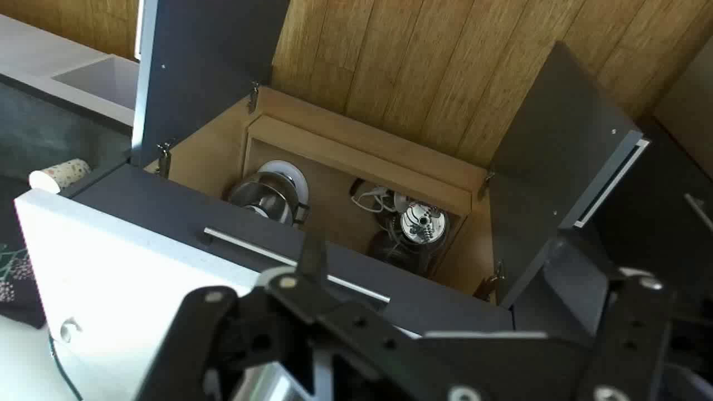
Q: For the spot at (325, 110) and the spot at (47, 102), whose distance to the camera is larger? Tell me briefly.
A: The spot at (325, 110), I'd say.
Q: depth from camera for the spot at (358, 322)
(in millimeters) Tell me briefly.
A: I'd say 92 millimetres.
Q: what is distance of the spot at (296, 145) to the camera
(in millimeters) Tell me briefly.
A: The spot at (296, 145) sits about 1238 millimetres away.
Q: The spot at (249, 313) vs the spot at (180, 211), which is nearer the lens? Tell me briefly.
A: The spot at (249, 313).
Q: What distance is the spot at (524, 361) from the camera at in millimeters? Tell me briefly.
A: Approximately 89 millimetres.
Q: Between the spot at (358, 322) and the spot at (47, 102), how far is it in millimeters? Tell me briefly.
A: Around 1138 millimetres.
